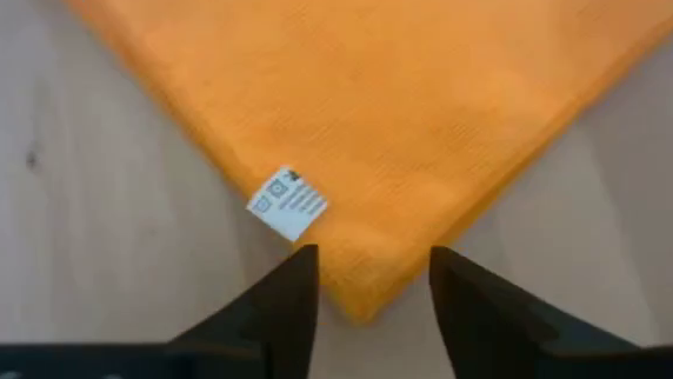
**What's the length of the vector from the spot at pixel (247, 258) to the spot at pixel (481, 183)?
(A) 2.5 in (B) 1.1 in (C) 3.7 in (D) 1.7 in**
(C) 3.7 in

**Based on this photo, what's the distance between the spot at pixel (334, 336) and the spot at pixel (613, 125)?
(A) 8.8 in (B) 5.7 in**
(B) 5.7 in

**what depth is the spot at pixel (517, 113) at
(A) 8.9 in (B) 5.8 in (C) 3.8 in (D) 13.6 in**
(B) 5.8 in

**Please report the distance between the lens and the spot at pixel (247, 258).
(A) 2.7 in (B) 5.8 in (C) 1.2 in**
(B) 5.8 in

